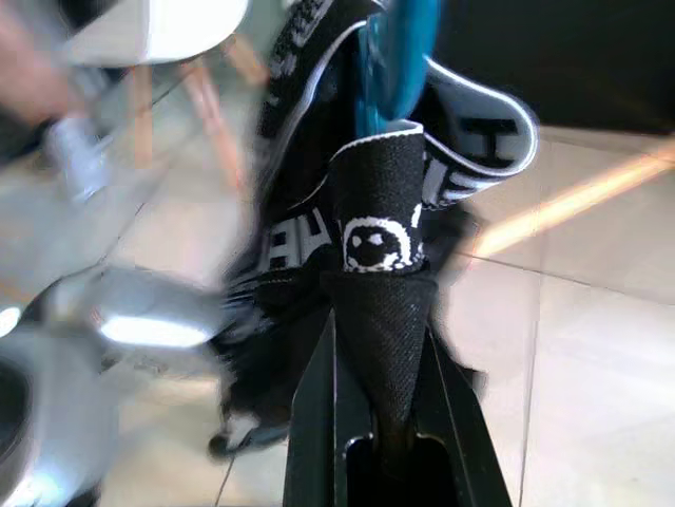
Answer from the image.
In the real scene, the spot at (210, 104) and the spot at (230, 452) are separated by 82 cm, point to point.
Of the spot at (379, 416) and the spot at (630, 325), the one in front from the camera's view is the spot at (379, 416).
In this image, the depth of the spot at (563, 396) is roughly 86 cm.
